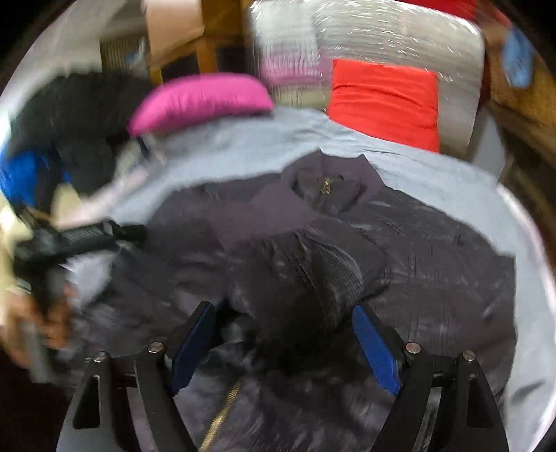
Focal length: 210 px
<question>Which one is more distant from the lens: the surface at column 329, row 393 or the surface at column 346, row 344?</question>
<answer>the surface at column 346, row 344</answer>
<question>Which one is more distant from the lens: the surface at column 122, row 115 or the surface at column 175, row 375?</question>
<answer>the surface at column 122, row 115</answer>
<question>Which one is more distant from the lens: the surface at column 434, row 170 or the surface at column 422, row 247?</question>
<answer>the surface at column 434, row 170</answer>
<question>So how far is the surface at column 122, row 115 from the surface at column 329, row 393? I need it in mm.</question>
<answer>approx. 796 mm</answer>
<question>Find the distance between the surface at column 335, row 423 and the camera. I need it in mm.</question>
<answer>approx. 111 mm</answer>
<question>Give the 3D distance separating the surface at column 346, row 344 and the surface at column 434, row 170. I need it in mm.</question>
<answer>approx. 463 mm</answer>
<question>What is the distance between the surface at column 422, row 247 and the surface at column 175, row 375, measured point to point? I need it in mm.</question>
<answer>approx. 254 mm</answer>
